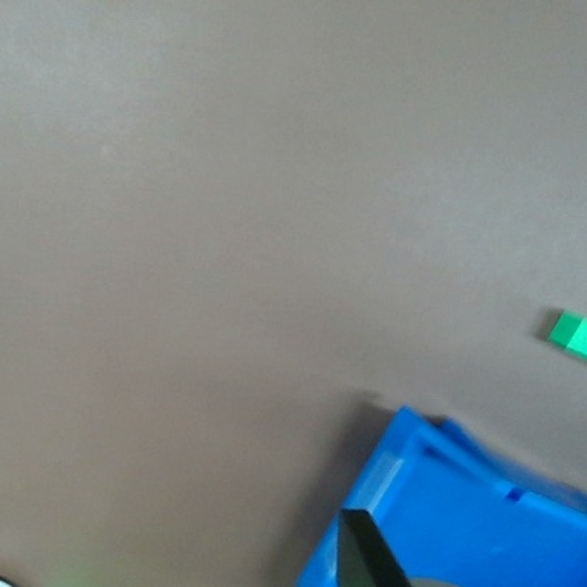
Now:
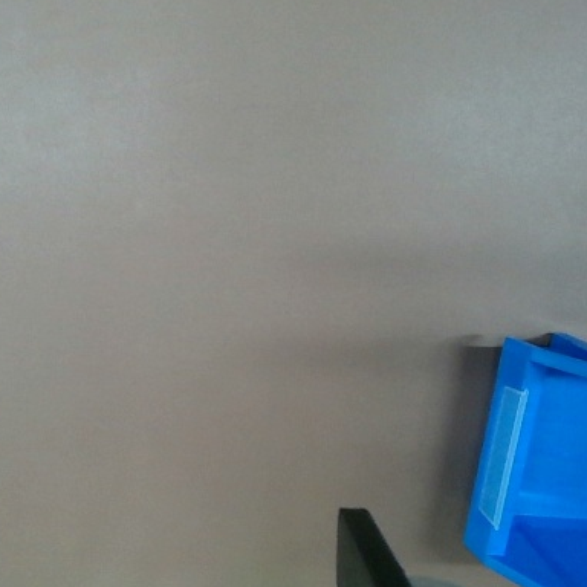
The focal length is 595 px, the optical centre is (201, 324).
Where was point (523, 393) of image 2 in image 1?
[399, 461]
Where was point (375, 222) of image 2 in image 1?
[323, 253]
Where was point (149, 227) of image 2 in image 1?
[107, 175]
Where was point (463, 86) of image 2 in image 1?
[449, 156]
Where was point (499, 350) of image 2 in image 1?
[391, 415]
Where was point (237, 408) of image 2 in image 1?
[130, 384]
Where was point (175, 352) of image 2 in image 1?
[89, 307]
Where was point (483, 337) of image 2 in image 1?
[384, 398]
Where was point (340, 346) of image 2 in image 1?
[249, 358]
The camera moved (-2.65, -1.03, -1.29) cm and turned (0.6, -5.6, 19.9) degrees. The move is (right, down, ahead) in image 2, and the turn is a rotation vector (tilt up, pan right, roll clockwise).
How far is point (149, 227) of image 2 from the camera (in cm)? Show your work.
Match in image 1: (107, 175)
Lens distortion: small
Corrected for the turn = (107, 175) rotated by (-0.6, 5.6, -19.9) degrees = (122, 214)
Parallax in x = 122 - 149 = -27 px
Pixels from centre = 122 - 201 = -79 px
Depth = (focal length × move right - pixels from centre × move ahead) / parallax = (595 × (-2.65) - (-79) × (-1.29)) / (-27) = (-1576.75 - 101.91) / (-27) = -1678.66 / (-27) = 62.2 cm
